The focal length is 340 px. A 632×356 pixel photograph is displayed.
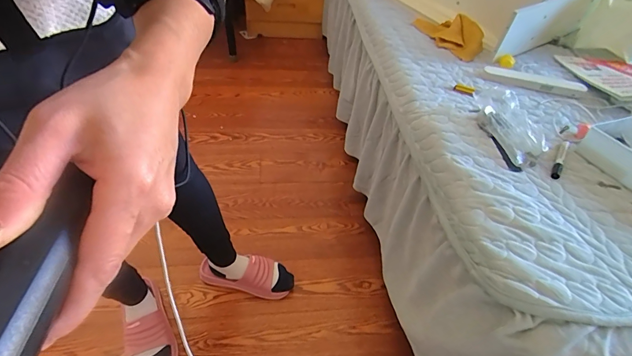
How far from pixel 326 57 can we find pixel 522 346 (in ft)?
4.969

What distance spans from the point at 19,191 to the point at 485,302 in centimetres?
52.4

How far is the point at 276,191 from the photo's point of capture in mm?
1132

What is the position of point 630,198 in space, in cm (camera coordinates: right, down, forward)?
(57.3, 3.7, 60.8)

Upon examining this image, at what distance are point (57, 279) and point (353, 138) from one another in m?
1.044

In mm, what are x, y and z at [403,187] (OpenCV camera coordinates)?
(199, 22, 758)

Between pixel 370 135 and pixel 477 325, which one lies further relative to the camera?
pixel 370 135

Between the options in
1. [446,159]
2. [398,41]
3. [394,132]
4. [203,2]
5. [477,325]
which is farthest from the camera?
[398,41]

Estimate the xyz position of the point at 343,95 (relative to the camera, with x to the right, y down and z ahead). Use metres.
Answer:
(0.103, -0.308, 1.249)

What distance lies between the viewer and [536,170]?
0.626 metres

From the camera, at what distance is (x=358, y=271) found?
0.945 metres

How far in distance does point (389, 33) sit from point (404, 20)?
0.116m

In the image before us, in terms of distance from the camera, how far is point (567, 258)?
0.480m

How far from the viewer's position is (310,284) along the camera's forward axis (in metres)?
0.910

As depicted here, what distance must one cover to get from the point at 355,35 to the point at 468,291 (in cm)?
90.3

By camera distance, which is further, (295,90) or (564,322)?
(295,90)

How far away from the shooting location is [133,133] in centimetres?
16.5

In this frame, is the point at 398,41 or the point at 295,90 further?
the point at 295,90

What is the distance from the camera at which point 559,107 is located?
0.817 meters

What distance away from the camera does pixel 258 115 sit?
4.658 feet

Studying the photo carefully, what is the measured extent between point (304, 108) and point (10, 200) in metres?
1.387

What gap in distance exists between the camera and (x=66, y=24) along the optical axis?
1.275 feet

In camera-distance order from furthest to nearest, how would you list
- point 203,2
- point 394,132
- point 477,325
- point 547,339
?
point 394,132 → point 477,325 → point 547,339 → point 203,2
